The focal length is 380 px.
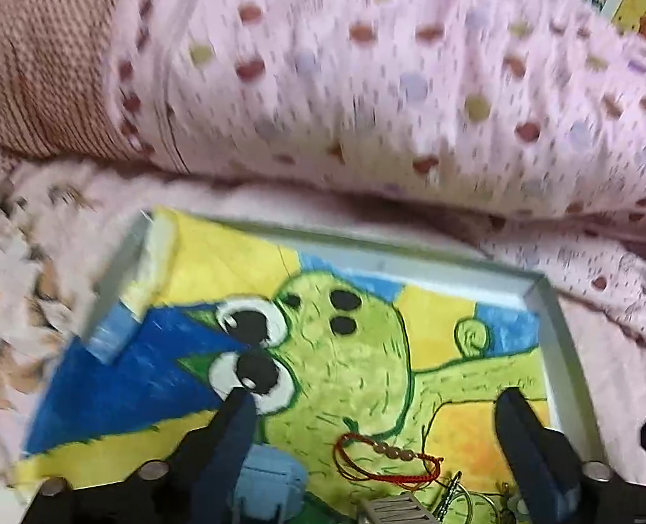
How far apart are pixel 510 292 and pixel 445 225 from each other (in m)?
0.094

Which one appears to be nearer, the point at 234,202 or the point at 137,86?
the point at 137,86

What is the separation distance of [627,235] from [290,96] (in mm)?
374

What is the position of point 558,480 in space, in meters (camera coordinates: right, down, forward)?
(0.051, 0.048, 0.062)

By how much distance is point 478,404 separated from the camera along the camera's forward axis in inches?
9.71

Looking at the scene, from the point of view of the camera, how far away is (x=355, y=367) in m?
0.252

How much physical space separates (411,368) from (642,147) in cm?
24.4

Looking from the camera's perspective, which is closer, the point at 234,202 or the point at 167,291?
the point at 167,291

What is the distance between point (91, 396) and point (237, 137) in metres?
0.201

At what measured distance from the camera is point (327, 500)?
0.190m

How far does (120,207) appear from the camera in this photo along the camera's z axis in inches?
12.03

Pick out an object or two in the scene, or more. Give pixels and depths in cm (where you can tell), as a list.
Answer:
- rolled pink spotted quilt (401, 61): 22.1 cm
- red beaded bracelet (388, 456)
- blue hair clip (257, 515): 13.7 cm
- shallow grey tray (562, 335): 27.1 cm

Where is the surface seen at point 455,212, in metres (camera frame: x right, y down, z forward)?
(0.129, -0.050, 0.360)

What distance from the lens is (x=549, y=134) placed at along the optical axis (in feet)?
0.709

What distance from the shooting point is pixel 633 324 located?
310mm

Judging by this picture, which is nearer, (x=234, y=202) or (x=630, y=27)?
(x=234, y=202)

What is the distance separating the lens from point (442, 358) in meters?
0.267

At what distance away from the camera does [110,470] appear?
0.172 meters
